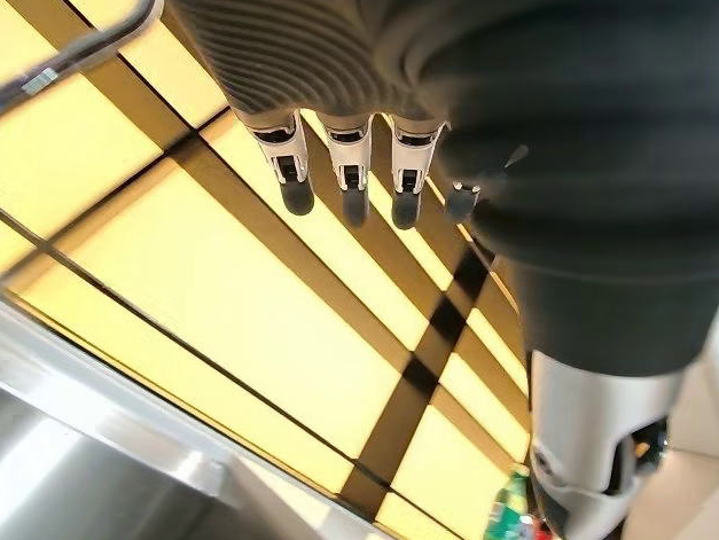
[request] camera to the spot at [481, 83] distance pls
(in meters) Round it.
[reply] 0.05 m
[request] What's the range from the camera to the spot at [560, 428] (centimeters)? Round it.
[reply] 8 cm
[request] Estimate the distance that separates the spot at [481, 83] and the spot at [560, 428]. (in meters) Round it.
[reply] 0.07 m
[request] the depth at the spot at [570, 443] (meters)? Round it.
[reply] 0.08 m
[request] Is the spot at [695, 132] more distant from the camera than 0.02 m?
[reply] yes
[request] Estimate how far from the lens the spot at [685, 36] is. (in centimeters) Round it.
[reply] 4 cm
